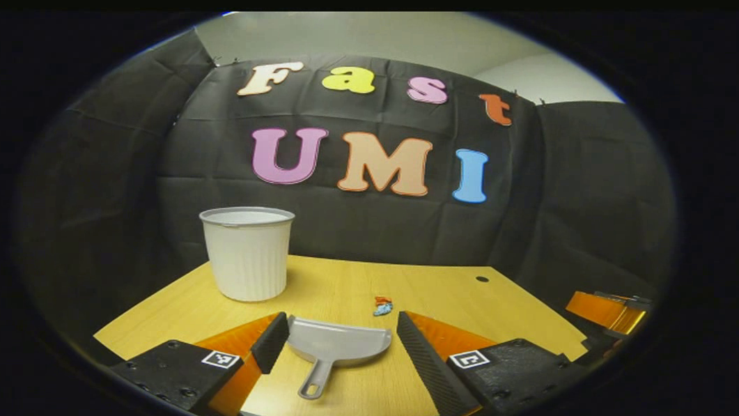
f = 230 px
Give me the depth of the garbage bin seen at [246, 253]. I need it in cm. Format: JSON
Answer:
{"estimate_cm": 32.6}
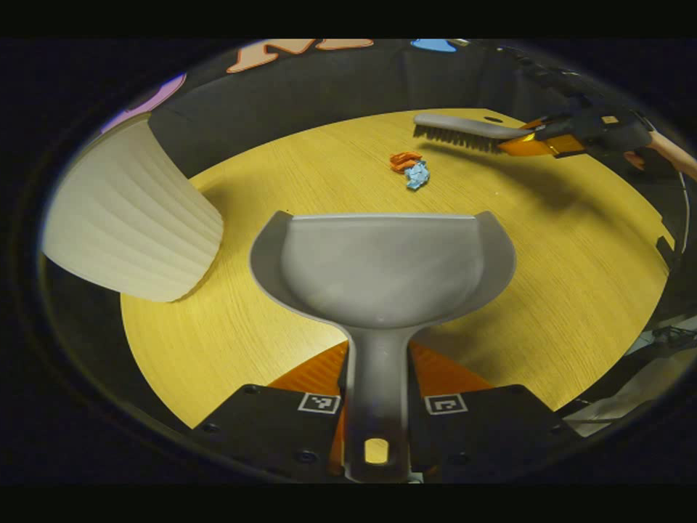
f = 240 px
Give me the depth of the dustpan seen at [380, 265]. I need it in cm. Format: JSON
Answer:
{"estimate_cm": 18.8}
